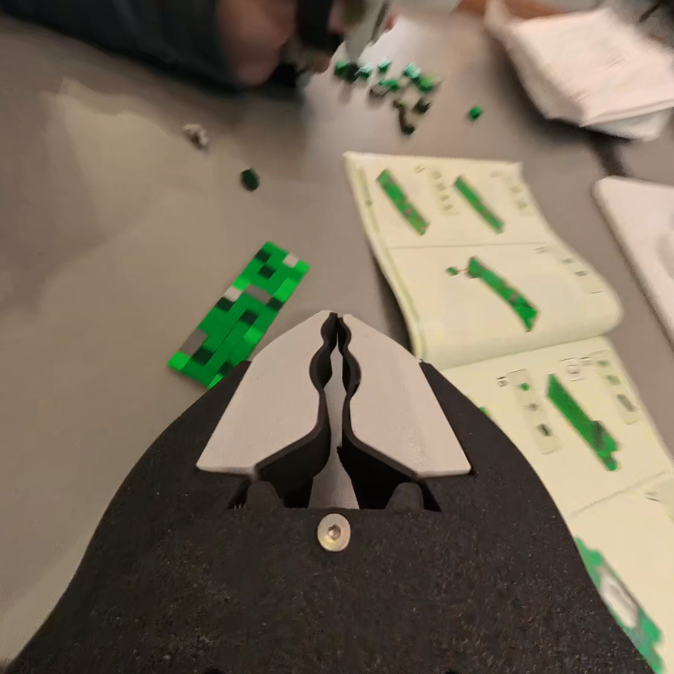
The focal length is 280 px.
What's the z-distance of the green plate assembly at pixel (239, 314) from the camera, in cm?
Maybe 16.6 cm.

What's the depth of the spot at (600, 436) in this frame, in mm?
Around 196 mm.

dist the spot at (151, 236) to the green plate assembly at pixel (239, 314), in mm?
That's roughly 76 mm.

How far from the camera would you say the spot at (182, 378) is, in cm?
That's 15.2 cm.

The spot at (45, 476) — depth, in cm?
Around 12.6 cm.

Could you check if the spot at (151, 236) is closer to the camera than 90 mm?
No

